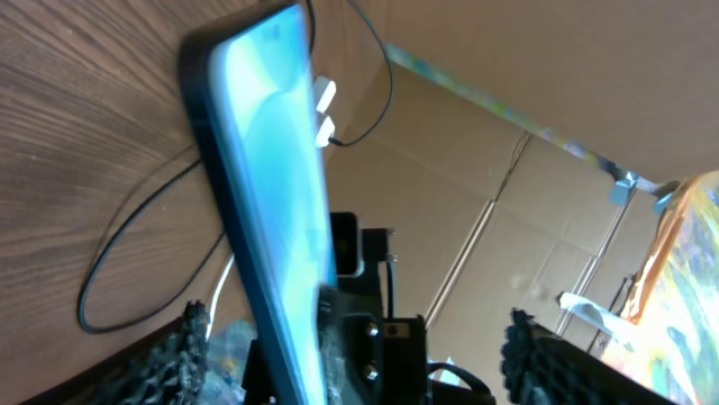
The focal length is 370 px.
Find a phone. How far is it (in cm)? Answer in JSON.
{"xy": [245, 68], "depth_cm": 6.7}
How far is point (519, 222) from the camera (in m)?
0.967
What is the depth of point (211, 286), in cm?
61.6
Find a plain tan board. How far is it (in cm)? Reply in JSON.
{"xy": [555, 195], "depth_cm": 96.5}
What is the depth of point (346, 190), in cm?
99.6
